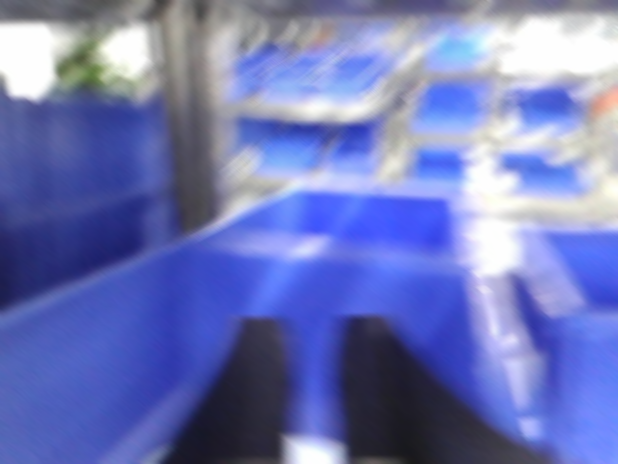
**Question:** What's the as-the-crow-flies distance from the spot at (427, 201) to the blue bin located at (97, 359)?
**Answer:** ~66.6 cm

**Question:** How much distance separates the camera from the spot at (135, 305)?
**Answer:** 49.5 cm, roughly.

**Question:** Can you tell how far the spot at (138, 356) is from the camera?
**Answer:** 50.7 cm from the camera.

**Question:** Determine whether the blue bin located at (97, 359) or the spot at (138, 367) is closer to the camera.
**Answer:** The blue bin located at (97, 359) is nearer the lens.

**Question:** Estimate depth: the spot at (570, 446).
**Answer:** 44.5 cm or so.

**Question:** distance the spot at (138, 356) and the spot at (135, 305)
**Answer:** They're about 5.7 cm apart.

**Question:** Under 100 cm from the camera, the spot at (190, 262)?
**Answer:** Yes

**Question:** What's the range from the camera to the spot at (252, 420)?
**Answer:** I'd say 7.7 cm.

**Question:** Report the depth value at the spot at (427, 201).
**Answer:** I'd estimate 92.4 cm.

